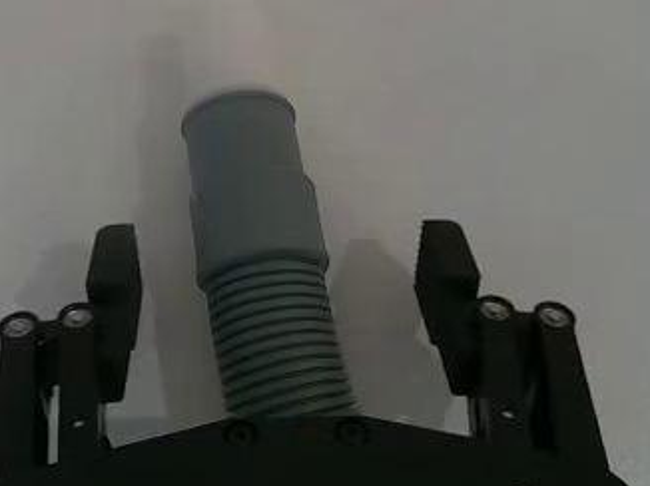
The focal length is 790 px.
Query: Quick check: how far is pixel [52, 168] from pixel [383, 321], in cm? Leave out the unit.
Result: 9.4
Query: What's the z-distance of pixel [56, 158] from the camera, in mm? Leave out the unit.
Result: 201
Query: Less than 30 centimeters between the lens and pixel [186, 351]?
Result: Yes.
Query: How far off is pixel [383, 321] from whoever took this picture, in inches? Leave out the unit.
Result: 7.2
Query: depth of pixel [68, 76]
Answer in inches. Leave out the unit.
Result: 8.2
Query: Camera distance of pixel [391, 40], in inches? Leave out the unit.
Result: 8.2
